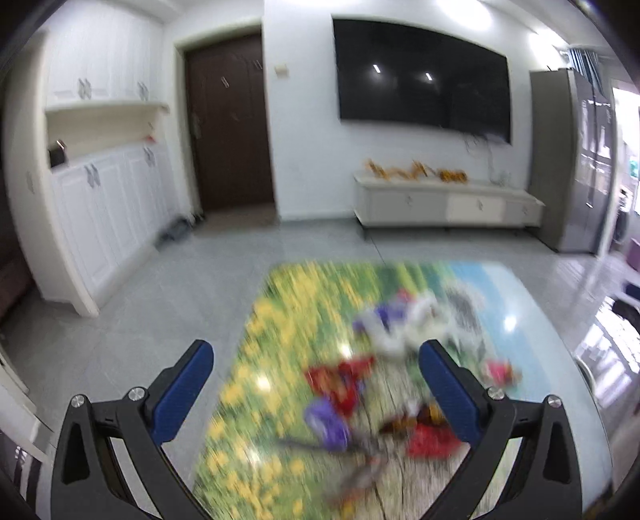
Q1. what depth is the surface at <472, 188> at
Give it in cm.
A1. 153.8cm

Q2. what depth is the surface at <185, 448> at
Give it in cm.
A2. 51.9cm

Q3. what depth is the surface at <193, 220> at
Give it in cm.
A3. 221.3cm

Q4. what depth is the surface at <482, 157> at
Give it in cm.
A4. 165.5cm

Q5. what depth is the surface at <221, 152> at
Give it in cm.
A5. 217.4cm

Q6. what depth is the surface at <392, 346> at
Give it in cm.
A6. 30.5cm

